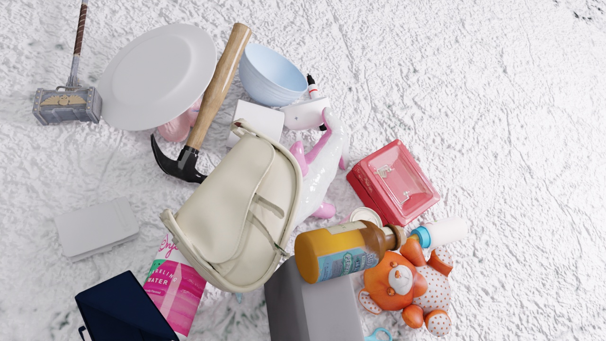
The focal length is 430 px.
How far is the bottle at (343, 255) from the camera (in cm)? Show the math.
Edges: (295, 261), (405, 234)
Physical size across the view ≈ 15.4 cm
Apparent size = √((405 − 295)² + (261 − 234)²) = 113 px
Depth = focal length × physical size ÷ apparent size = 430 × 15.4 ÷ 113 = 58.6 cm
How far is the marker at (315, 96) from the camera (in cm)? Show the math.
Edges: (309, 74), (323, 131)
Physical size across the view ≈ 12.8 cm
Apparent size = √((323 − 309)² + (131 − 74)²) = 59 px
Depth = focal length × physical size ÷ apparent size = 430 × 12.8 ÷ 59 = 93.3 cm
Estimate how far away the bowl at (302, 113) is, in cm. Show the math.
Edges: (284, 119), (330, 106)
Physical size across the view ≈ 9.7 cm
Apparent size = √((330 − 284)² + (119 − 106)²) = 48 px
Depth = focal length × physical size ÷ apparent size = 430 × 9.7 ÷ 48 = 86.9 cm
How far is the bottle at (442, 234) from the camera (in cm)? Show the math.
Edges: (410, 236), (464, 220)
Physical size across the view ≈ 11.4 cm
Apparent size = √((464 − 410)² + (236 − 220)²) = 56 px
Depth = focal length × physical size ÷ apparent size = 430 × 11.4 ÷ 56 = 87.5 cm
